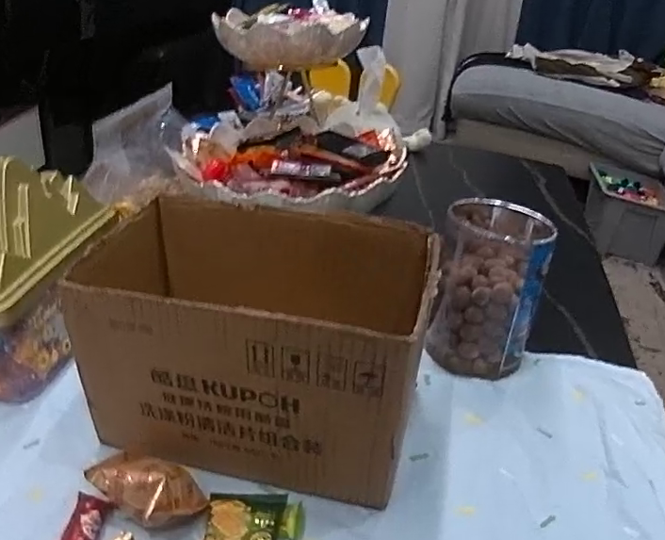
### What depth would a depth sensor at the camera report for pixel x=493, y=279 in cm?
~48.0 centimetres

### Estimate the distance between the camera and pixel x=597, y=346. Measure in cm.
~58.7 centimetres

### quick q: pixel x=270, y=532 farther from cam than pixel x=100, y=421?
nope

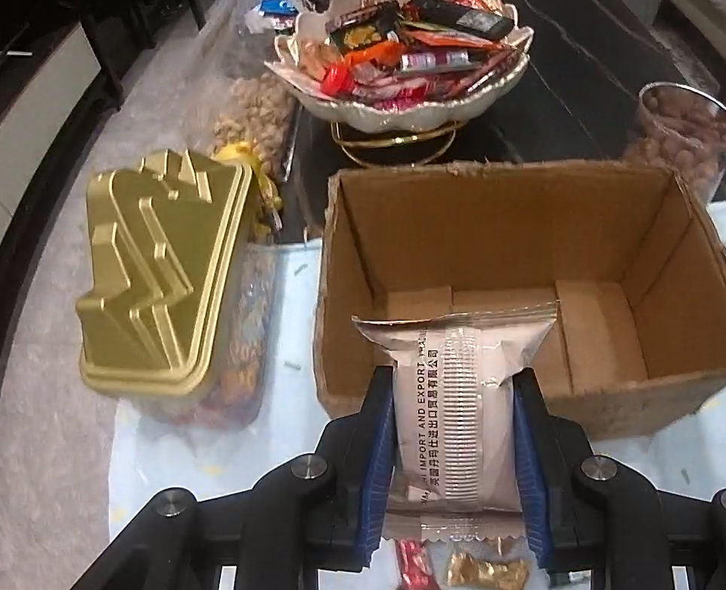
### What depth would a depth sensor at the camera report for pixel x=350, y=371 in cm?
~27.4 centimetres

### Estimate the distance between the camera and pixel x=664, y=218. Measure in cm.
~27.7 centimetres

### quick q: pixel x=722, y=462 farther from cam than pixel x=518, y=4?
nope

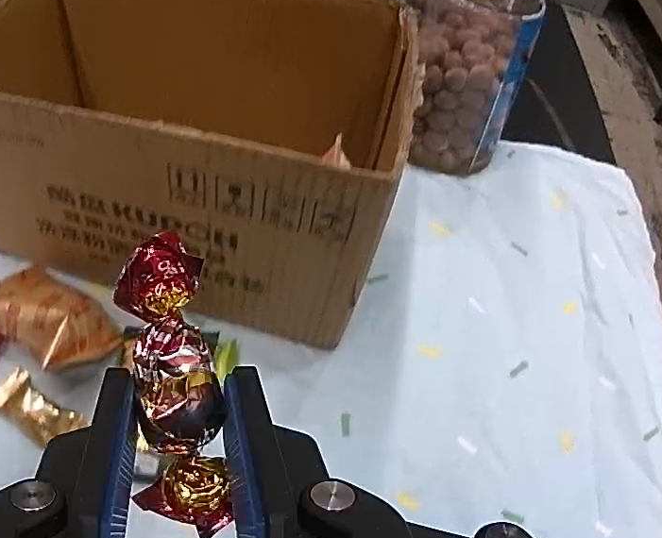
### What depth would a depth sensor at the camera report for pixel x=446, y=11 in cm?
~35.3 centimetres

### Estimate the distance between the camera and pixel x=458, y=21. Measure in cm.
~35.4 centimetres

### quick q: pixel x=266, y=81 farther from cam than pixel x=263, y=464?
yep

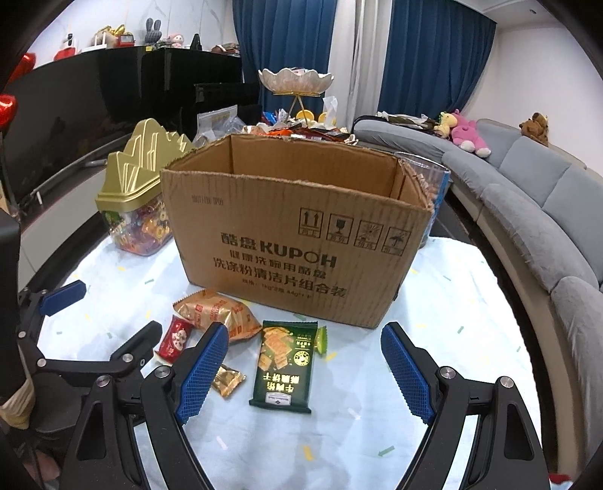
### What depth would a depth sensor at the camera report for pixel x=293, y=207 in cm?
~16.5 centimetres

### Estimate the distance between the camera and pixel x=407, y=81. Measure in cm.
~180.0 centimetres

### quick q: pixel x=156, y=374 farther from cam than pixel x=361, y=367?
nope

